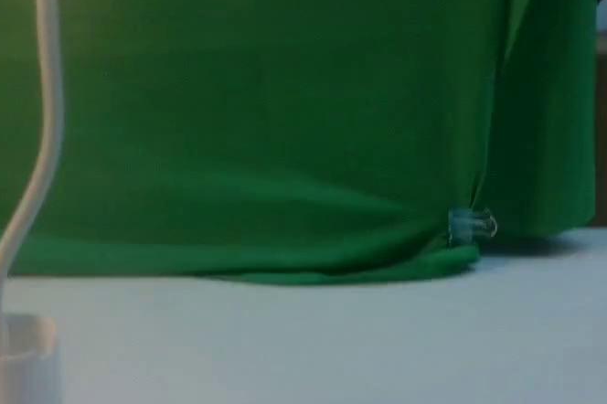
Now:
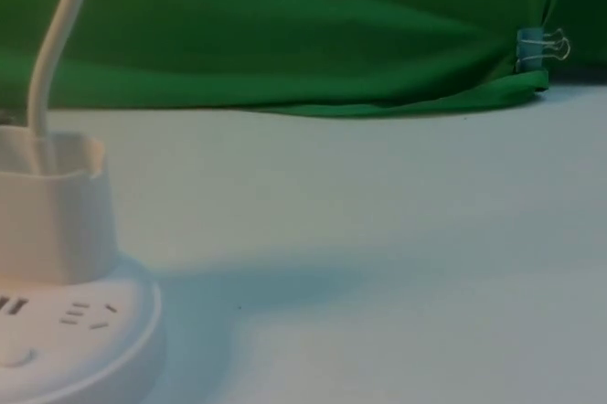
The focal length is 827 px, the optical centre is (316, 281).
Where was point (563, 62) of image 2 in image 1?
[492, 238]
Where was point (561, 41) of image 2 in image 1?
[489, 220]
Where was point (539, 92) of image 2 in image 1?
[471, 264]
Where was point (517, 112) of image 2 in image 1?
[452, 282]
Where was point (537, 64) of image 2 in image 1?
[468, 239]
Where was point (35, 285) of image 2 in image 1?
out of view
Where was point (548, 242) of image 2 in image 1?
out of view
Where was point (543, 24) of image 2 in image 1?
[472, 204]
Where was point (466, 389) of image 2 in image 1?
out of view
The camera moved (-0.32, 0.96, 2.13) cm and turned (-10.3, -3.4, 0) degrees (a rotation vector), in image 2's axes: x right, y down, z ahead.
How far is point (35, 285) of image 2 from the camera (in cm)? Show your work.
Match in image 1: out of view, so can't triangulate
Estimated depth ~ 37.7 cm
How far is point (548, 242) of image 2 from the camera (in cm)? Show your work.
Match in image 1: out of view, so can't triangulate
Estimated depth ~ 47.2 cm
